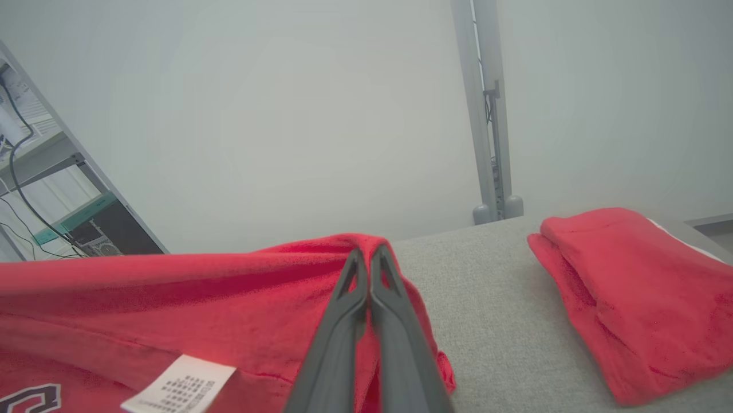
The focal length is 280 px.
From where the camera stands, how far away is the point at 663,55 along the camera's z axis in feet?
1.519

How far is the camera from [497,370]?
22.6 cm

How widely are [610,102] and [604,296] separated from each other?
0.526 meters

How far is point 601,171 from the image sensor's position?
0.593 meters

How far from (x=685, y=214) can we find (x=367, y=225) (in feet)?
2.413

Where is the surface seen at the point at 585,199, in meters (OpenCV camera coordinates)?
(0.497, -0.066, 0.634)

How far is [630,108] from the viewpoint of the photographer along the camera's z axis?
0.518 m

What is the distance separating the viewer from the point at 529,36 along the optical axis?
481 millimetres

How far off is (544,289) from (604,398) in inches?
4.15

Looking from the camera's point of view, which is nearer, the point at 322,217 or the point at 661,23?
the point at 661,23

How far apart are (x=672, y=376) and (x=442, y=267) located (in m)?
0.215

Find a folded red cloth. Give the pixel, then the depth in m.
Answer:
(635,297), 0.189 m

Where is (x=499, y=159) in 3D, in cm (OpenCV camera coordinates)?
(28.6, -15.0, 60.6)

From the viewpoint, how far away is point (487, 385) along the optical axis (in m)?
0.219

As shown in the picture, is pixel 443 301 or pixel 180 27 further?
pixel 180 27

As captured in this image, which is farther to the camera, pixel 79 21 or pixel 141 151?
pixel 141 151

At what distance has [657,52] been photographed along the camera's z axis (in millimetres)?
462

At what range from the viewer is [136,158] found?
2.347 feet
